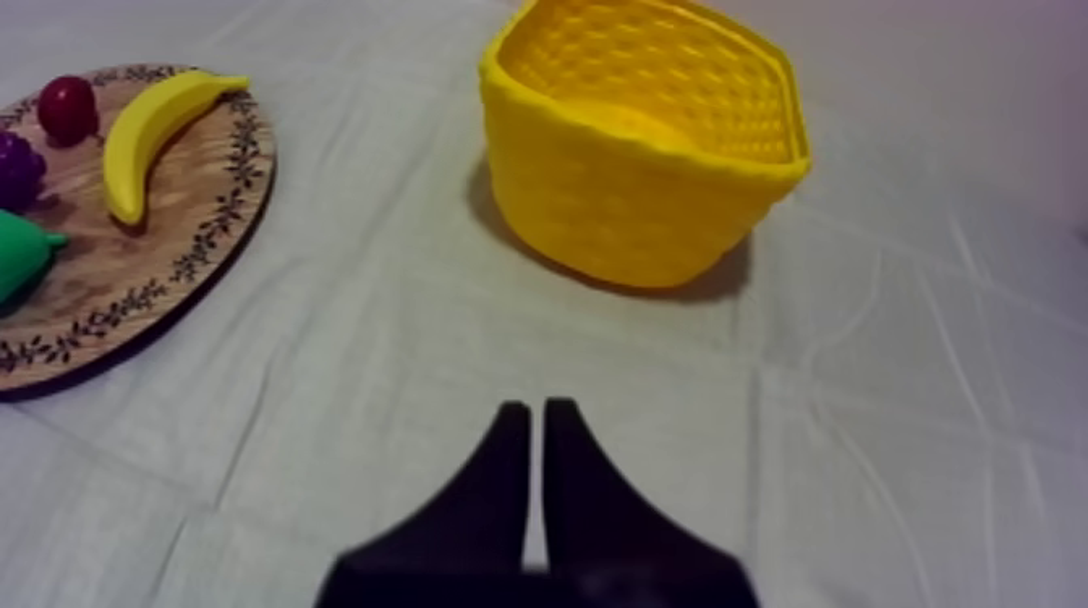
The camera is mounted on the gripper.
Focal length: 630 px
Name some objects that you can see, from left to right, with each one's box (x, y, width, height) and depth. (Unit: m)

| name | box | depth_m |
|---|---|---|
| round wooden tray | [0, 65, 275, 333] | 0.275 |
| red toy fruit | [37, 76, 62, 71] | 0.320 |
| yellow toy banana | [104, 71, 145, 155] | 0.333 |
| yellow plastic basket | [481, 0, 329, 288] | 0.272 |

